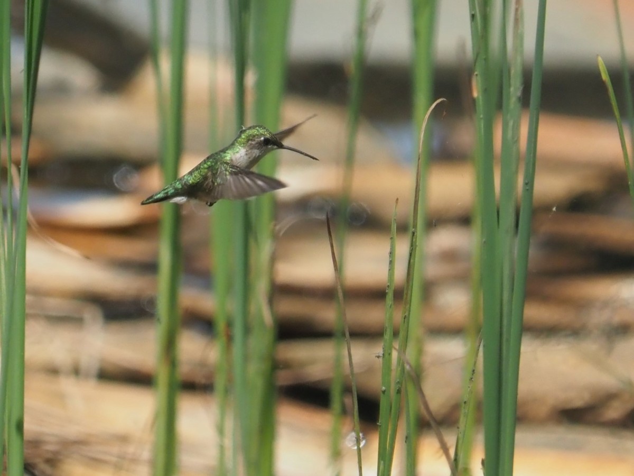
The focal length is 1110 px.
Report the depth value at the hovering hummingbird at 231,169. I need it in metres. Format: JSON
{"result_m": 0.530}
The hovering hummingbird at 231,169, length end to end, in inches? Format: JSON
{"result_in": 3.7}
